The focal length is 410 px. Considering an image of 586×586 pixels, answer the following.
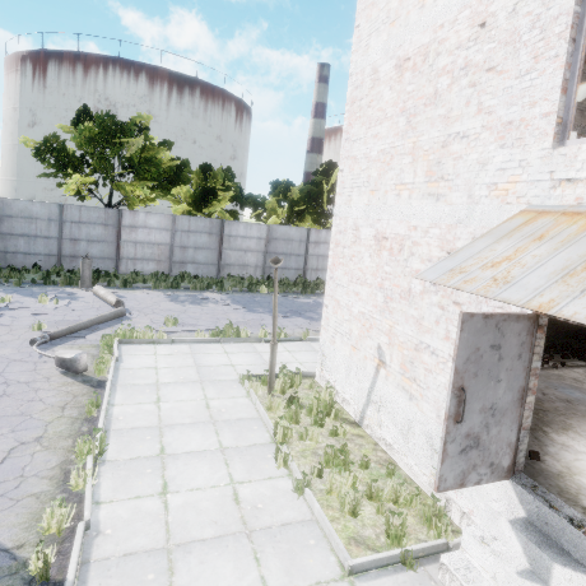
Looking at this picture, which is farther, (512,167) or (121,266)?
(121,266)

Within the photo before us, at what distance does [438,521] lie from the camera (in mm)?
6028

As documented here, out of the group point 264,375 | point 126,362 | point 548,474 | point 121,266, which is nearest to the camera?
point 548,474

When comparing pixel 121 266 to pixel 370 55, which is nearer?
pixel 370 55

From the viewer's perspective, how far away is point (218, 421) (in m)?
8.57

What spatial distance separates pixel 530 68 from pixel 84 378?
1057cm

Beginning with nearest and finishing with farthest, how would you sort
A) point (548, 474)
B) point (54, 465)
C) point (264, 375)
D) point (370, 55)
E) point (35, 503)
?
point (548, 474)
point (35, 503)
point (54, 465)
point (370, 55)
point (264, 375)

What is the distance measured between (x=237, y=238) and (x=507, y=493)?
2203 centimetres

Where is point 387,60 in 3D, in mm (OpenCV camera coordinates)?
(2010, -4921, 8156)

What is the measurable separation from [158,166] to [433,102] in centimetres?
2072

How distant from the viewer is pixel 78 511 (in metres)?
5.87

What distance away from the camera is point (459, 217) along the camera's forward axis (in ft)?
20.4

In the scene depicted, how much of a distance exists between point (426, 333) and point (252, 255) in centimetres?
2016

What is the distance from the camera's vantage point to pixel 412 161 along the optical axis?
7343mm

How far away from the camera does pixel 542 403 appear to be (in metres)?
7.92

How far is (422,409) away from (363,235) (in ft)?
12.6

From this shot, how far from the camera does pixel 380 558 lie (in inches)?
211

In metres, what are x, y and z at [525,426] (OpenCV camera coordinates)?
(3.04, 1.71, 5.37)

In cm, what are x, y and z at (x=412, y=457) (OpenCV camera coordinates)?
(208, 283, 726)

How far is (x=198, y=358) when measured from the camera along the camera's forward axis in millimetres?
11901

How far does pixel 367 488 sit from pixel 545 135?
5.62 meters

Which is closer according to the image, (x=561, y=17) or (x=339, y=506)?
(x=561, y=17)

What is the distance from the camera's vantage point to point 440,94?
663cm
